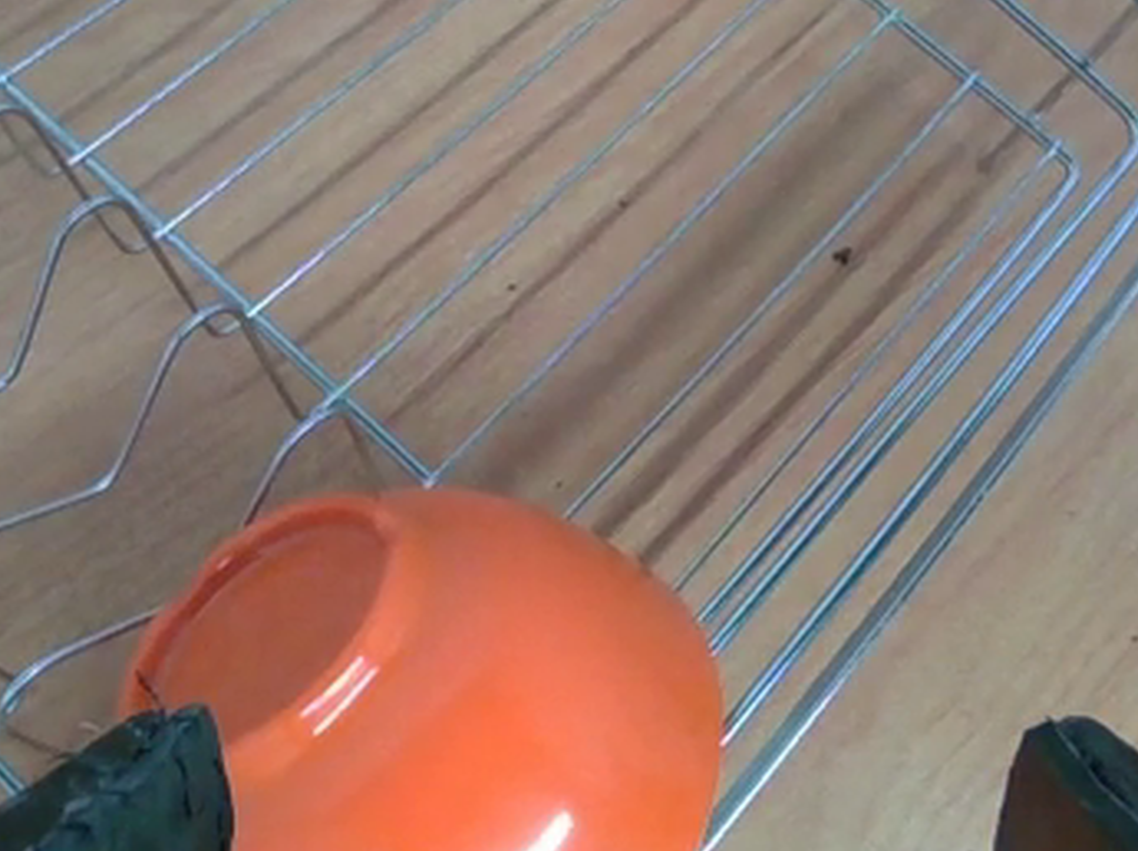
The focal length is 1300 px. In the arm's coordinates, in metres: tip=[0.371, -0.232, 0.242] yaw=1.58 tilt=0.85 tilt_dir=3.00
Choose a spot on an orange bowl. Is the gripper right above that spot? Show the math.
Orange bowl: at (463, 700)
Going straight down, the gripper lands at: (498, 817)
Offset right in the picture ≈ -0.006 m
Offset up in the picture ≈ 0.017 m
Picture right, in the arm's axes = (cos(yaw), sin(yaw)) = (cos(1.58), sin(1.58)) = (-0.009, 1.000)
Picture up, in the arm's axes = (-sin(yaw), cos(yaw)) = (-1.000, -0.009)
Move = offset right × picture right + offset up × picture up = -0.006 × (-0.009, 1.000) + 0.017 × (-1.000, -0.009) = (-0.017, -0.006) m
New position = tip + move = (0.371, -0.232) + (-0.017, -0.006) = (0.354, -0.238) m
Length of the move = √((-0.017)² + (-0.006)²) = 0.018 m
Lined up (within 0.02 m)? 0.018 < 0.02, so yes
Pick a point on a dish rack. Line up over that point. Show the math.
Dish rack: at (397, 24)
Going straight down, the gripper lands at: (498, 817)
Offset right in the picture ≈ -0.029 m
Offset up in the picture ≈ 0.219 m
Picture right, in the arm's axes = (cos(yaw), sin(yaw)) = (cos(1.58), sin(1.58)) = (-0.009, 1.000)
Picture up, in the arm's axes = (-sin(yaw), cos(yaw)) = (-1.000, -0.009)
Move = offset right × picture right + offset up × picture up = -0.029 × (-0.009, 1.000) + 0.219 × (-1.000, -0.009) = (-0.219, -0.031) m
New position = tip + move = (0.371, -0.232) + (-0.219, -0.031) = (0.152, -0.263) m
Length of the move = √((-0.219)² + (-0.031)²) = 0.221 m
Lined up already (within 0.02 m)? 0.221 ≥ 0.02, so no
